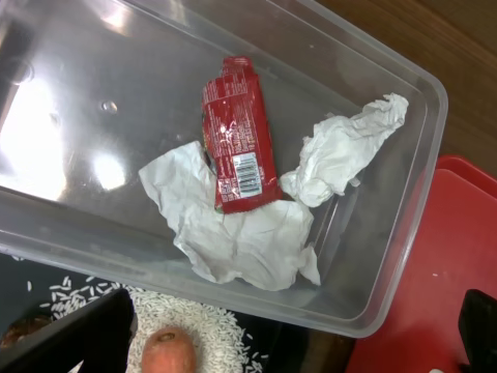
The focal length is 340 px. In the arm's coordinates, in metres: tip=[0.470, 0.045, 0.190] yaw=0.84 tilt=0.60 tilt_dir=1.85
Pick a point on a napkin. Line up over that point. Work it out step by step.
Napkin: at (247, 238)
Where the gripper would land: (222, 240)
Error right in the picture ≈ 0.021 m
Error up in the picture ≈ -0.001 m
Picture right, in the arm's axes = (cos(yaw), sin(yaw)) = (cos(0.84), sin(0.84)) = (0.667, 0.745)
Picture up, in the arm's axes = (-sin(yaw), cos(yaw)) = (-0.745, 0.667)
Move = error right × picture right + error up × picture up = 0.021 × (0.667, 0.745) + (-0.001) × (-0.745, 0.667) = (0.015, 0.015) m
New position = tip + move = (0.470, 0.045) + (0.015, 0.015) = (0.485, 0.060) m
Length of the move = √(0.015² + 0.015²) = 0.021 m
Lined up to begin with (within 0.02 m)? 0.021 ≥ 0.02, so no
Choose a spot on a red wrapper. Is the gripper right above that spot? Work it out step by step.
Red wrapper: at (239, 135)
Where the gripper would land: (222, 240)
Error right in the picture ≈ 0.011 m
Error up in the picture ≈ 0.077 m
Picture right, in the arm's axes = (cos(yaw), sin(yaw)) = (cos(0.84), sin(0.84)) = (0.667, 0.745)
Picture up, in the arm's axes = (-sin(yaw), cos(yaw)) = (-0.745, 0.667)
Move = error right × picture right + error up × picture up = 0.011 × (0.667, 0.745) + 0.077 × (-0.745, 0.667) = (-0.050, 0.060) m
New position = tip + move = (0.470, 0.045) + (-0.050, 0.060) = (0.420, 0.105) m
Length of the move = √((-0.050)² + 0.060²) = 0.078 m
Lined up (within 0.02 m)? 0.078 ≥ 0.02, so no
